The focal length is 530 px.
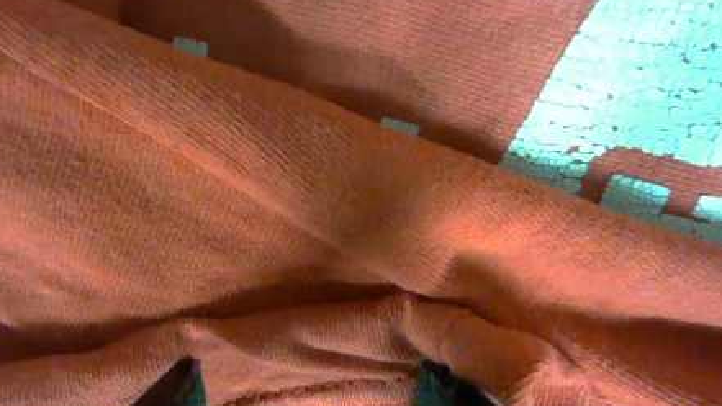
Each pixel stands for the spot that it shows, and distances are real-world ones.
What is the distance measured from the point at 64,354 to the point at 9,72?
0.060 m

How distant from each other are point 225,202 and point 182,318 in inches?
1.06

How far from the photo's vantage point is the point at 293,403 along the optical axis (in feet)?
0.358

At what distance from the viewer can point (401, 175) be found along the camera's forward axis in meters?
0.092

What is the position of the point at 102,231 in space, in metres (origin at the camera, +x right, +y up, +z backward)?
(-0.050, -0.006, -0.098)

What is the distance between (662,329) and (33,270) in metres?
0.122

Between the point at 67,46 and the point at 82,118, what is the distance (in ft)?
0.044

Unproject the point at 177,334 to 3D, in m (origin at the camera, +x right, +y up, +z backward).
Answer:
(-0.037, -0.027, -0.105)

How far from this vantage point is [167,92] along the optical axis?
0.086 meters

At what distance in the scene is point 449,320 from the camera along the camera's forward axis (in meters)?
0.099

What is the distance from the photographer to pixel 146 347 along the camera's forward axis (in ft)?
0.346

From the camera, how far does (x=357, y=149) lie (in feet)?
0.297

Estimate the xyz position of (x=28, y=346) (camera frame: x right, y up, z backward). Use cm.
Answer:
(-7.3, -3.2, -11.1)

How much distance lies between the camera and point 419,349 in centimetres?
10.1

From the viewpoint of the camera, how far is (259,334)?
0.339 ft

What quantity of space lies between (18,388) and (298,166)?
8.2 centimetres

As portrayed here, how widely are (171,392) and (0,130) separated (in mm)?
58

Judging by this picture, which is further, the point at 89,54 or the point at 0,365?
the point at 0,365

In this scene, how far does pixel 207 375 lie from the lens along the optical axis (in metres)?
0.106

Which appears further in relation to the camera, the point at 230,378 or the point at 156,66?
the point at 230,378

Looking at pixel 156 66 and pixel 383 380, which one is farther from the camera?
pixel 383 380
